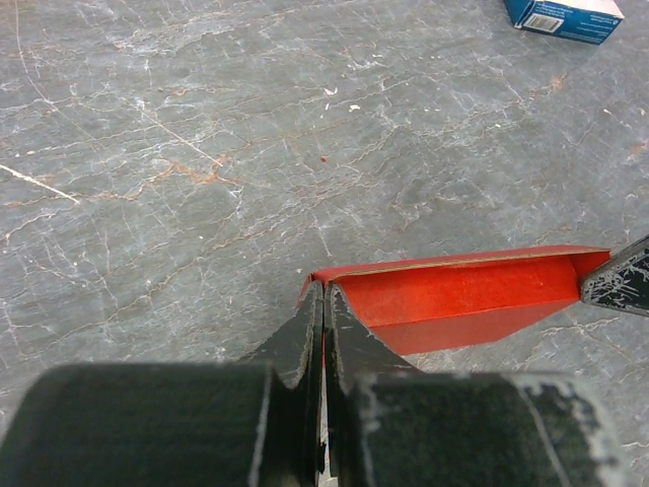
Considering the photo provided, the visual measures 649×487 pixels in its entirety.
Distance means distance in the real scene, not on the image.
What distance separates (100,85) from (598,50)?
20.22 inches

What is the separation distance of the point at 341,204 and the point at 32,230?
0.18 m

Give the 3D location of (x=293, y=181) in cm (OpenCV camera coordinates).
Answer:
(-2.6, -4.4, 27.6)

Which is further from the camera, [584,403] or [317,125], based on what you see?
[317,125]

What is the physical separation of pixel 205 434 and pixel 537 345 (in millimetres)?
267

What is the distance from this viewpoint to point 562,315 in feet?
0.87

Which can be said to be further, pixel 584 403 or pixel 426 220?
pixel 426 220

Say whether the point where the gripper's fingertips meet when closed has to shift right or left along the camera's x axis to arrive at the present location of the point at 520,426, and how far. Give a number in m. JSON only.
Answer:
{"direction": "right", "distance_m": 0.017}

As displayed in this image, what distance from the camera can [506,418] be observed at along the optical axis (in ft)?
0.10

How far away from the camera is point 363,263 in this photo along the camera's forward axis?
255mm

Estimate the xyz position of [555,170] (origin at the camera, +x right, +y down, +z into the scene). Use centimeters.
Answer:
(19.1, -6.2, 33.5)

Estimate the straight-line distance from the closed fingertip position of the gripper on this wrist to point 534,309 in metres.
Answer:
0.10

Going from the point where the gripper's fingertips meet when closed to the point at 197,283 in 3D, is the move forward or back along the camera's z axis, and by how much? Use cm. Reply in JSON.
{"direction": "forward", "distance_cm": 7.9}

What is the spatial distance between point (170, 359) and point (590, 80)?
1.561ft

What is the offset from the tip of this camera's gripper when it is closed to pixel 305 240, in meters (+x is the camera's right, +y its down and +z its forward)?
(-0.014, -0.022, 0.106)

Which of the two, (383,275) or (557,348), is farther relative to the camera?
(557,348)

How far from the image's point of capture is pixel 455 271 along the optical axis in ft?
0.55

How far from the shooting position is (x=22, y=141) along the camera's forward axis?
0.25 metres

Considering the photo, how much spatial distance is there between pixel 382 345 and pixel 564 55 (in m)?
0.48

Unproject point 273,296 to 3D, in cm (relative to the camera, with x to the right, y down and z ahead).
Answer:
(-3.4, 3.1, 23.3)

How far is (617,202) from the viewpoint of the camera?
0.33 metres

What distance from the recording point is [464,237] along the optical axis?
281 mm

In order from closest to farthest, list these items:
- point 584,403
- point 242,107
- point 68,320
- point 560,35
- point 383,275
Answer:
point 584,403, point 383,275, point 68,320, point 242,107, point 560,35

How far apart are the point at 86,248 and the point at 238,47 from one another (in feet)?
0.69

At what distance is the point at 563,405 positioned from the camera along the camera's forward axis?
32 millimetres

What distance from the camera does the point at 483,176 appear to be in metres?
0.32

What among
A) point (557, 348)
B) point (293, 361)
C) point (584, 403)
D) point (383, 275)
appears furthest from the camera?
point (557, 348)
